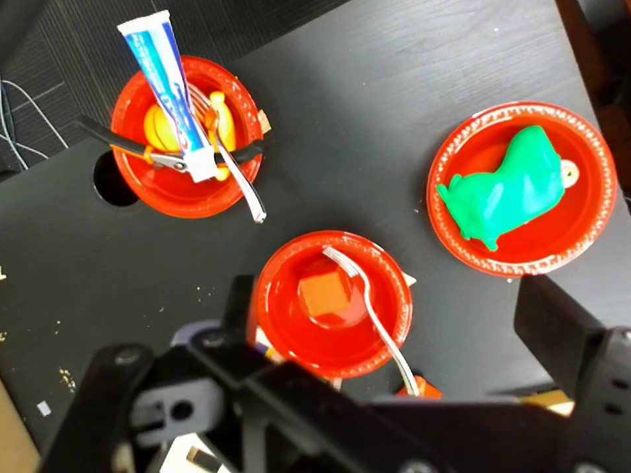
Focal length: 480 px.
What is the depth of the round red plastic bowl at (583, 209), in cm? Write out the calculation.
Real size ≈ 18.9 cm
Edges: (427, 204), (616, 173)
Size in pixels = √((616 − 427)² + (204 − 173)²) = 192 px
Depth = focal length × real size / size in pixels = 480 × 18.9 / 192 = 47.2 cm
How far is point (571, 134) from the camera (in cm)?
48.7
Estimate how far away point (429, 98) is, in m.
0.52
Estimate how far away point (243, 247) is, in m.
0.60
